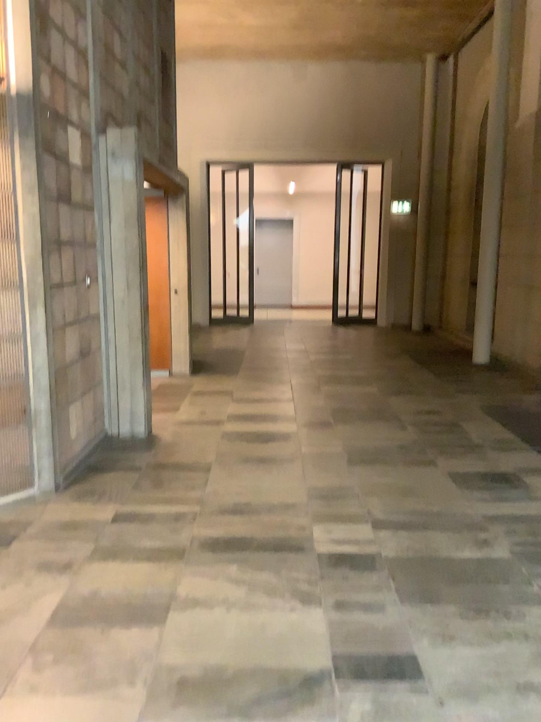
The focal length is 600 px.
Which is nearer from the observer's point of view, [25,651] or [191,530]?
[25,651]

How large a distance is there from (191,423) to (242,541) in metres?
2.15

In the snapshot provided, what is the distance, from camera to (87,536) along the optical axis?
117 inches

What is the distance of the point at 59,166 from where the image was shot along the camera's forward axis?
11.7ft

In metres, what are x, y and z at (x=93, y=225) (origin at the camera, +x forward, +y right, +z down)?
(4.21, -1.24, -0.89)

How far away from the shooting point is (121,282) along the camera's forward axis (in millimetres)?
4457

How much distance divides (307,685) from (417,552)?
1050mm

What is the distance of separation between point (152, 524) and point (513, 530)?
1.85m

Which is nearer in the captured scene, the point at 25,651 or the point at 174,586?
the point at 25,651

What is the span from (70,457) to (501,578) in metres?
2.57

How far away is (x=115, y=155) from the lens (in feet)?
14.4

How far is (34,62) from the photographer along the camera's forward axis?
3168 mm

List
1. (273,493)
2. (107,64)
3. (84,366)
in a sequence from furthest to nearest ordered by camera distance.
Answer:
(107,64) > (84,366) > (273,493)

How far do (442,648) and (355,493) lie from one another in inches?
55.4

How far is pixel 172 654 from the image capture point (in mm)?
2076

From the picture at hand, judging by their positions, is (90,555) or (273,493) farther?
(273,493)

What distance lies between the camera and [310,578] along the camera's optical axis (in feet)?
8.46

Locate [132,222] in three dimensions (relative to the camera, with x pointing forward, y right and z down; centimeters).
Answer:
(447, -102, -97)

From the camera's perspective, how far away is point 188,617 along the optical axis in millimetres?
2295

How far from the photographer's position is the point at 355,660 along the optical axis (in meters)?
2.06

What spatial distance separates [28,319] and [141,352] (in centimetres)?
134

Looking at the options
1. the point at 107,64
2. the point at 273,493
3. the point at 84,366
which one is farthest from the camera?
the point at 107,64

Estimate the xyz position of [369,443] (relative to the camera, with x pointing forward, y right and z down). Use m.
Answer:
(4.45, 0.74, 0.67)
